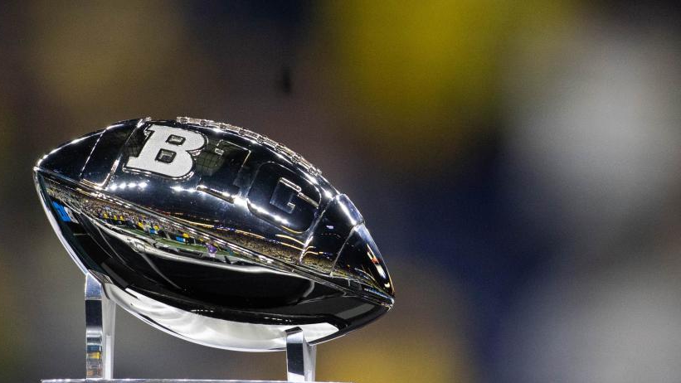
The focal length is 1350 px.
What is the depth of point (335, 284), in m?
1.03
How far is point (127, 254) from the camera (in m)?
1.03
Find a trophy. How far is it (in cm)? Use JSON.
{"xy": [216, 290], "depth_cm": 103.3}
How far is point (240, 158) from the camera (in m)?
1.03
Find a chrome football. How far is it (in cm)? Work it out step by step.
Position in the image: (213, 232)
Edges: (34, 167), (392, 299)
Apparent size = √((392 - 34)² + (299 - 167)²) = 382 px
Real size ≈ 29.2 cm
Distance = focal length × real size / apparent size = 1350 × 29.2 / 382 = 103.2 cm
